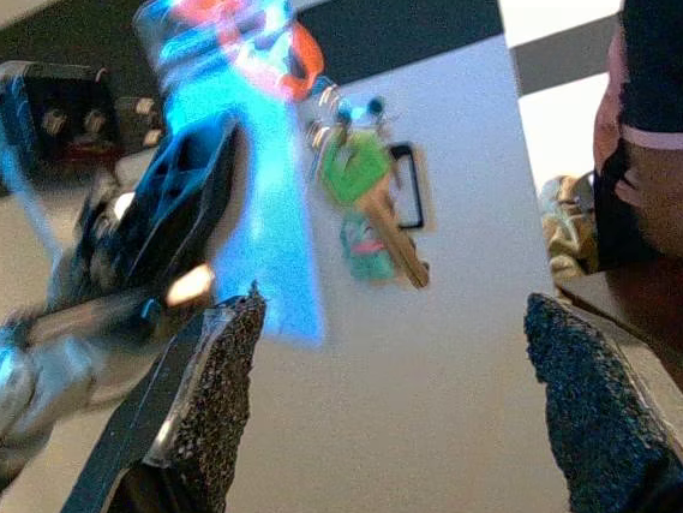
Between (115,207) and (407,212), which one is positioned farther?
(407,212)

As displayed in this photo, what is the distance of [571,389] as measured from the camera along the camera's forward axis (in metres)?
0.09

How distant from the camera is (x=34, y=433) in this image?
23.3cm

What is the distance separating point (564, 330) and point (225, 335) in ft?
0.22

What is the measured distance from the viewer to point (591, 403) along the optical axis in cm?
8.2

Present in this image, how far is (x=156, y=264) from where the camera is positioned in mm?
169

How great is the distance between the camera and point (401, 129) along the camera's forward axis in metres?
0.56

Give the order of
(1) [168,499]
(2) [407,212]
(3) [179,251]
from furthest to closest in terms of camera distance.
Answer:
(2) [407,212] > (3) [179,251] > (1) [168,499]

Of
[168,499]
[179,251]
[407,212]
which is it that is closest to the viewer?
[168,499]

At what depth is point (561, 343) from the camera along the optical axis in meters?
0.10

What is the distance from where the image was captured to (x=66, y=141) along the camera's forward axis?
20.4 cm

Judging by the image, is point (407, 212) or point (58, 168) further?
point (407, 212)

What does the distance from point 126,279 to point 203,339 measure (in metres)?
0.10

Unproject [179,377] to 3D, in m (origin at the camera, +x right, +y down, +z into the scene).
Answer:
(-0.026, 0.020, 0.080)

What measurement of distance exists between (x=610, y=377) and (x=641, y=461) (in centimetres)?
1.4

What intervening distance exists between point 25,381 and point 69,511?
180 millimetres

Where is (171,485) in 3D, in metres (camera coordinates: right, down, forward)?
(-0.024, 0.032, 0.069)

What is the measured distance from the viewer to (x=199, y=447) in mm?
75

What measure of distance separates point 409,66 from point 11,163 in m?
0.45

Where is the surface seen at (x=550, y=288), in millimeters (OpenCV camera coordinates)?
(241, 37, 561)

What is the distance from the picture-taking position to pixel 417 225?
0.57 metres

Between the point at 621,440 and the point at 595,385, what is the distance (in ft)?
0.04
